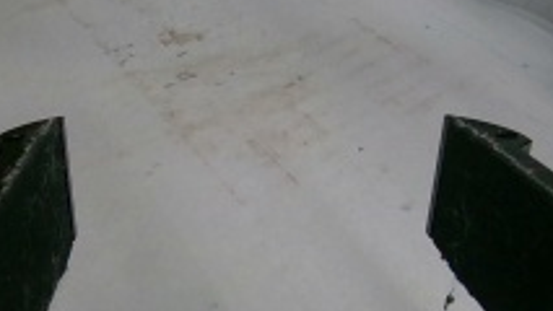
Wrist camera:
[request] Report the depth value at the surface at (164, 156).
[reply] The camera is 0.215m from the surface at (164, 156).
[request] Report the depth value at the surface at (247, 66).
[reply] The camera is 0.261m from the surface at (247, 66).
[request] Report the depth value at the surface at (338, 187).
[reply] The camera is 0.213m from the surface at (338, 187).
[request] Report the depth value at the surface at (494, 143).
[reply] The camera is 0.101m from the surface at (494, 143).
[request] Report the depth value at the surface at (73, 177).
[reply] The camera is 0.203m from the surface at (73, 177).
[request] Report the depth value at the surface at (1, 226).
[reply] The camera is 0.075m from the surface at (1, 226).
